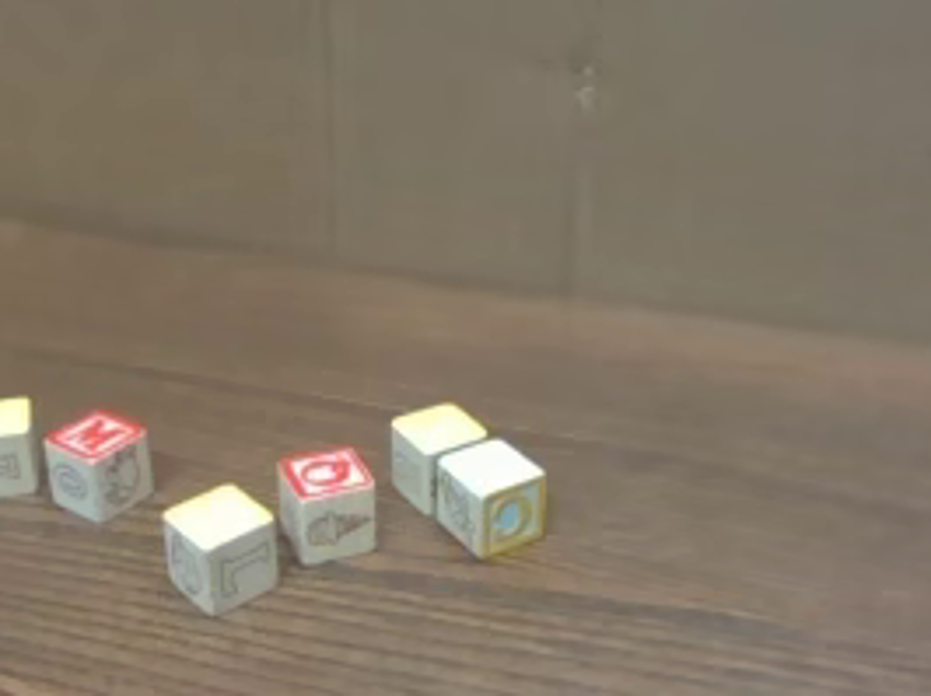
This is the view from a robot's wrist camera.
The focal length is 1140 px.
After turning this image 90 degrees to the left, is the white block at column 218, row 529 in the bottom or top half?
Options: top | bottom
bottom
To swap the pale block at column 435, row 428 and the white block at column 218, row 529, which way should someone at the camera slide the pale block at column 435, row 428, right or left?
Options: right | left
left
